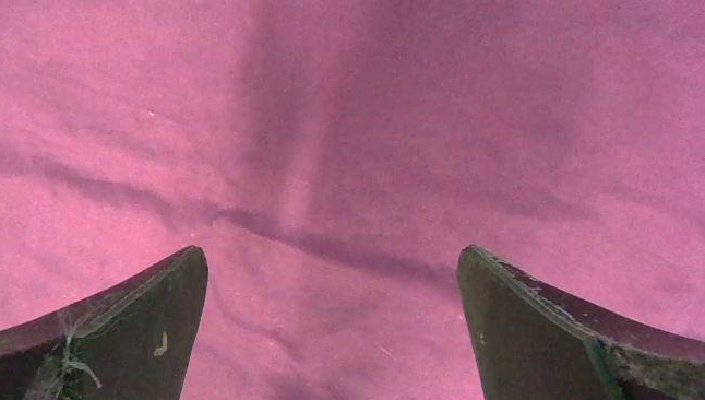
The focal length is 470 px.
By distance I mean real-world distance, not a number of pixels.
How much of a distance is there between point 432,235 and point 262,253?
3.23 inches

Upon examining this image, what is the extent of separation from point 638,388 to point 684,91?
7.73 inches

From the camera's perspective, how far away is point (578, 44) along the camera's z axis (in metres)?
0.205

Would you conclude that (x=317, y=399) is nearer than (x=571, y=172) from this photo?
No

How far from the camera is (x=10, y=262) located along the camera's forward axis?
0.229 meters

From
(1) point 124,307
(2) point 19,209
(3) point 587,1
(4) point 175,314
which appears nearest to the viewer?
(1) point 124,307

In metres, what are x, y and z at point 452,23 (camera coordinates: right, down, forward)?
(0.042, -0.075, 0.202)

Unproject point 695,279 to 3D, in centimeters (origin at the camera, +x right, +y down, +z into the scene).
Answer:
(16.8, 3.9, 23.7)

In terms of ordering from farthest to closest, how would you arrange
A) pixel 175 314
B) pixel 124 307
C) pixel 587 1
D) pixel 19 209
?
1. pixel 19 209
2. pixel 587 1
3. pixel 175 314
4. pixel 124 307

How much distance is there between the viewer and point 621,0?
0.201m

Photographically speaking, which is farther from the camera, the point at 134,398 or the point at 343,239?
the point at 343,239

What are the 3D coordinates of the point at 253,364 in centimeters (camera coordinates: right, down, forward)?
(-5.2, 8.5, 24.5)

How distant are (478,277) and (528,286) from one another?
25 millimetres

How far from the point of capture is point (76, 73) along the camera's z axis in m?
0.206

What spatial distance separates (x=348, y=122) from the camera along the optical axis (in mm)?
213

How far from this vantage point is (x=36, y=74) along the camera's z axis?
0.206 meters

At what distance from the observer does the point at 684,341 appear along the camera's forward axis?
0.077 meters

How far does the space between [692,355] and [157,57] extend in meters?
0.210

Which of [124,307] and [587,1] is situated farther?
[587,1]

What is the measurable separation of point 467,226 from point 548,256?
0.042 meters

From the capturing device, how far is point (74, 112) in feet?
0.689

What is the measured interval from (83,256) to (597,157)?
249 millimetres

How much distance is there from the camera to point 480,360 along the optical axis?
13.0cm
